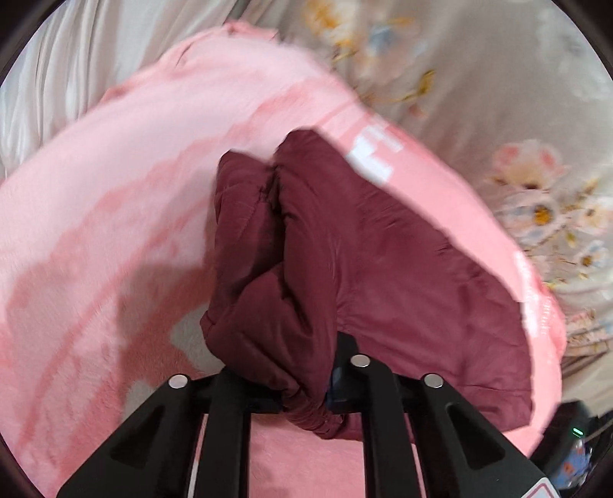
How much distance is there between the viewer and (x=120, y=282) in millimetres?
145

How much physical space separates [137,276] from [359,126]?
0.45m

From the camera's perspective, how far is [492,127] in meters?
0.33

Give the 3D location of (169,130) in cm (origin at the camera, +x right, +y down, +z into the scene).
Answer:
(-18.1, -16.4, 24.1)

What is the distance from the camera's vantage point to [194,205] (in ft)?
0.70

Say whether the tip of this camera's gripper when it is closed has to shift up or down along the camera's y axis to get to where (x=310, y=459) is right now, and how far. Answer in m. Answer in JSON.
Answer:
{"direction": "down", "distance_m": 0.126}

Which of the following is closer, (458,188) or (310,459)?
(310,459)

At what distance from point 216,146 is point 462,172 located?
0.55m

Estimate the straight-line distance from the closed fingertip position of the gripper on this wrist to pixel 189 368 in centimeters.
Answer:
9.8

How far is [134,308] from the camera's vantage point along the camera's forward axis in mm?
143

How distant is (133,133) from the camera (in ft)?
0.71

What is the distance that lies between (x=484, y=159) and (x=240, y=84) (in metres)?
0.53

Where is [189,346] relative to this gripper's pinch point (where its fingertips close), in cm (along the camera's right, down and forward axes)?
(-8.6, 3.1, 2.0)

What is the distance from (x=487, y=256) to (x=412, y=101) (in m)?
0.37

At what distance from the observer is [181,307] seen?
6.39 inches

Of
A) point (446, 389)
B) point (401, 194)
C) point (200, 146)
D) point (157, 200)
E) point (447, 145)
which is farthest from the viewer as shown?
point (447, 145)

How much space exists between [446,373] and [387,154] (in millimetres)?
390

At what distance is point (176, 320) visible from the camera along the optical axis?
15.5 cm

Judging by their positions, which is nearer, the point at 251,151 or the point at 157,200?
the point at 157,200

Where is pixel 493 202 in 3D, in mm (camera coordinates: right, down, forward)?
(501, -146, 482)

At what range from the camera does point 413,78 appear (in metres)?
0.36

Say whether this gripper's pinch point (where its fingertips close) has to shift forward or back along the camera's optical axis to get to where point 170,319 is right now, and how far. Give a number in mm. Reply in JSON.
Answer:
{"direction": "forward", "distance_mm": 23}

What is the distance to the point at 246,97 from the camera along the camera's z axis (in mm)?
288

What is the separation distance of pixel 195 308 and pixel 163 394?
11.6cm

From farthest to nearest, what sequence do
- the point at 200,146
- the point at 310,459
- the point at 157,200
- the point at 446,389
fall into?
the point at 200,146
the point at 157,200
the point at 310,459
the point at 446,389

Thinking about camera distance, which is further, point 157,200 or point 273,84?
point 273,84

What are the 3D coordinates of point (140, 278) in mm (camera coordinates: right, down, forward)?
(-134, 18, 156)
